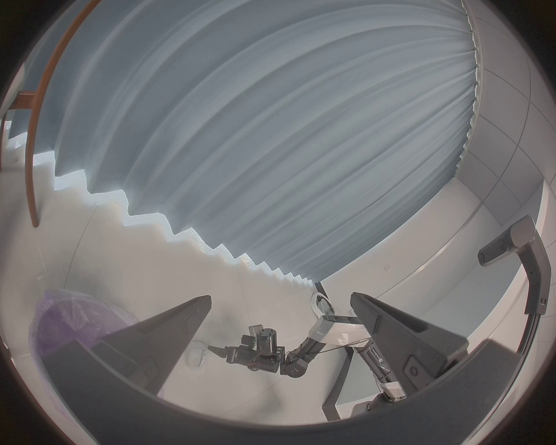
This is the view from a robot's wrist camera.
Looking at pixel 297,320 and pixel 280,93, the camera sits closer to pixel 280,93.
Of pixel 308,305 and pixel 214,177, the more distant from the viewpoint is pixel 308,305.
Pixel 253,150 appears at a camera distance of 49.7 cm.
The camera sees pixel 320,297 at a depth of 177.1 cm.
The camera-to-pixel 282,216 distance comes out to 82.2 cm.
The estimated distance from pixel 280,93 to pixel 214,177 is 38.6 cm.
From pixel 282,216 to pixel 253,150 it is 40.7 cm.
